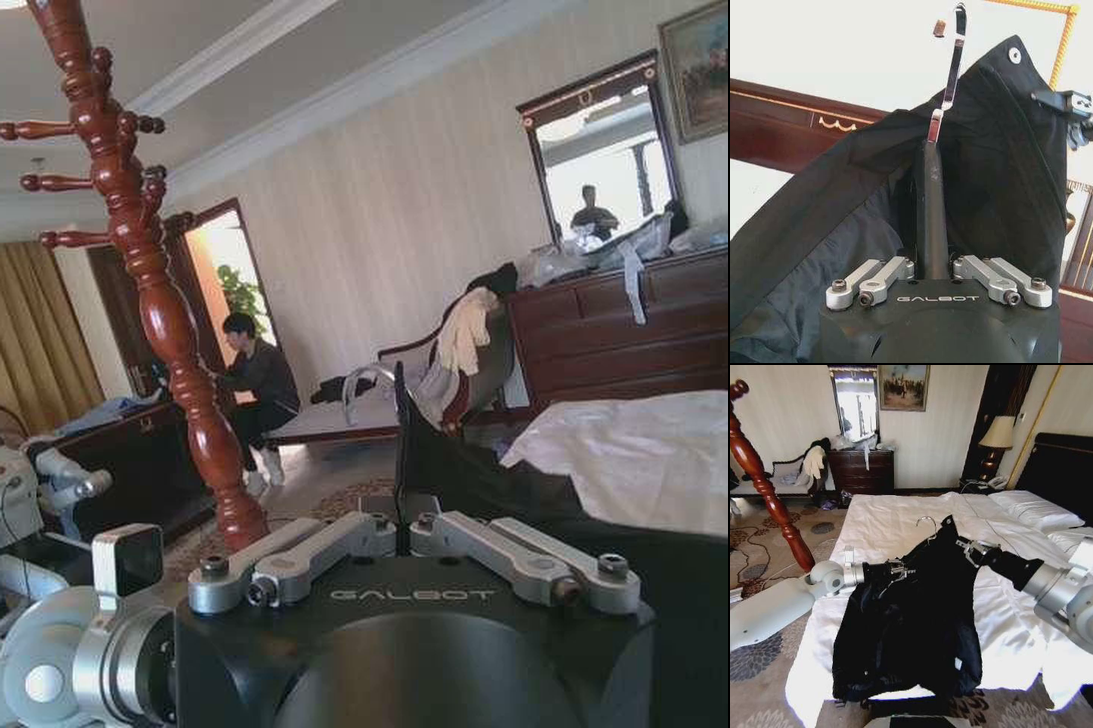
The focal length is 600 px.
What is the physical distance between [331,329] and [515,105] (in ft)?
6.826

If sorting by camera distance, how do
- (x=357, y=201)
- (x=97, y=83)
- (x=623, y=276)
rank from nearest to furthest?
(x=97, y=83) → (x=623, y=276) → (x=357, y=201)

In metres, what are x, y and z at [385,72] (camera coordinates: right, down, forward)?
(0.145, -1.928, 3.911)

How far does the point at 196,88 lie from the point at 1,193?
1.990 m

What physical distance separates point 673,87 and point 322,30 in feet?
6.151

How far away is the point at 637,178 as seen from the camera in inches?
127.84

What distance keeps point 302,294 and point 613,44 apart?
106.08 inches

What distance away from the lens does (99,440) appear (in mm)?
3206

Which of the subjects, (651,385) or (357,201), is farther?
(357,201)

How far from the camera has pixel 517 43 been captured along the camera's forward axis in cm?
344.1

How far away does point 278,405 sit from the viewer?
415.7cm

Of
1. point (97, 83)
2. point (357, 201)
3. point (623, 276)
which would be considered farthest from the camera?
point (357, 201)

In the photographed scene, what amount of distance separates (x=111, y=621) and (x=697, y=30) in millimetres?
3672

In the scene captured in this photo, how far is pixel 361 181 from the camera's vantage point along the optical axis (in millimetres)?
4219

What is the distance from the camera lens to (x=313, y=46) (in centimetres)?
336.3

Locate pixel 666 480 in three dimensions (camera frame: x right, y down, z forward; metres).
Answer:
(0.613, 0.235, 1.195)

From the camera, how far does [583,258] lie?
3.172m

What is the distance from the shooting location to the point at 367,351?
4.567m

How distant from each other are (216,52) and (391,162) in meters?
1.307

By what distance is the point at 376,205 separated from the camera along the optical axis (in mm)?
4202

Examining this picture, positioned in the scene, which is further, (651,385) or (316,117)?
(316,117)

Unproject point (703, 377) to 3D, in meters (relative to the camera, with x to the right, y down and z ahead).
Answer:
(1.683, 0.072, 2.932)

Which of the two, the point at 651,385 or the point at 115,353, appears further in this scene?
the point at 115,353
